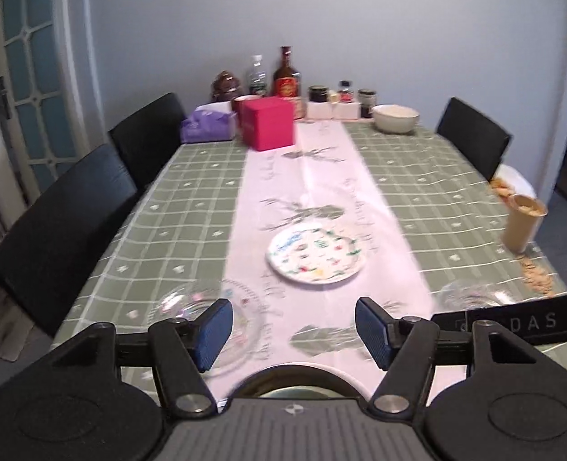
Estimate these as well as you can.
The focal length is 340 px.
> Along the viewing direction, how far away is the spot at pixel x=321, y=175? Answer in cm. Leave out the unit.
74.6
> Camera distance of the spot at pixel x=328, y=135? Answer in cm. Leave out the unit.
96.4
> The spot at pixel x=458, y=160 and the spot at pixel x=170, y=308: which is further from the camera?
spot at pixel x=458, y=160
